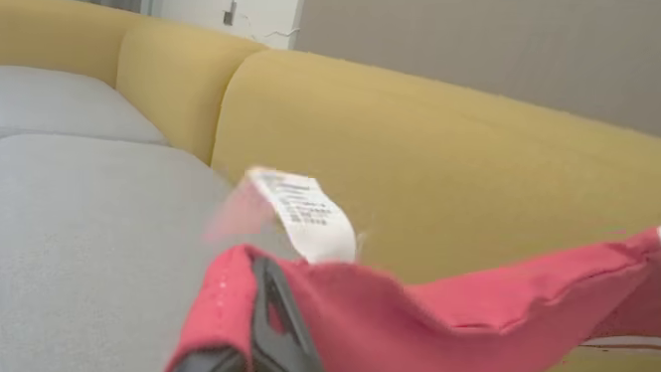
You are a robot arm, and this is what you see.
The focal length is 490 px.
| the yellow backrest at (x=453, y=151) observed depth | 0.767 m |
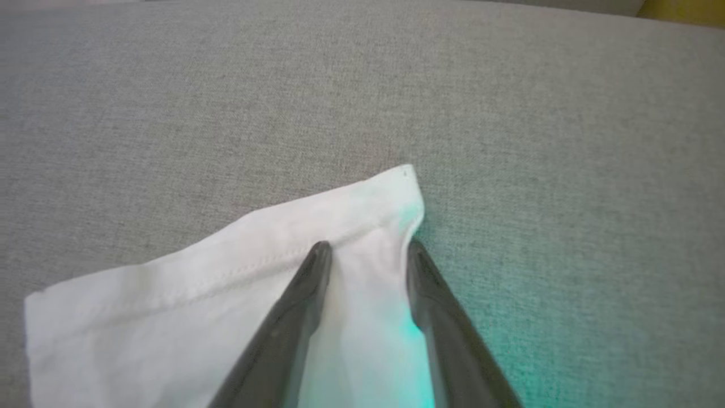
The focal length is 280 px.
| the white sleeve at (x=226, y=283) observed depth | 0.110 m |
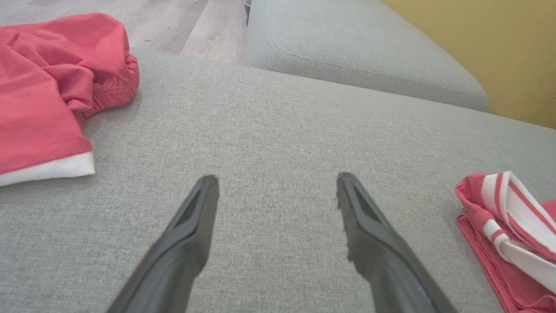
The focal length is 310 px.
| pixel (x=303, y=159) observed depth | 0.265 m |
